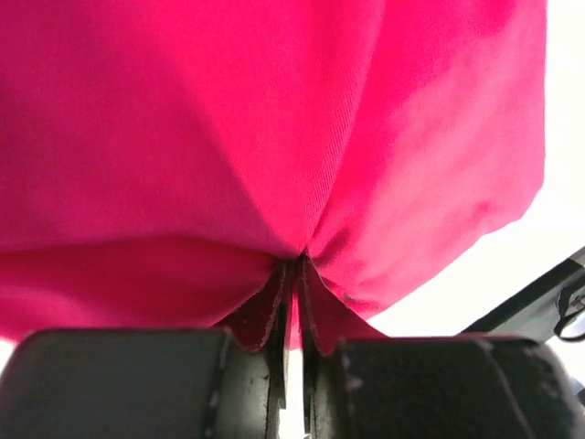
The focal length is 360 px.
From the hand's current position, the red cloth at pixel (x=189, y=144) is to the left.
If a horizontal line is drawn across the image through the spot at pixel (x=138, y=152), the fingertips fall below it.
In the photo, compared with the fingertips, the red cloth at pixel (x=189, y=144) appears higher.
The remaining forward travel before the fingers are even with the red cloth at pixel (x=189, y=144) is 0.9 centimetres.
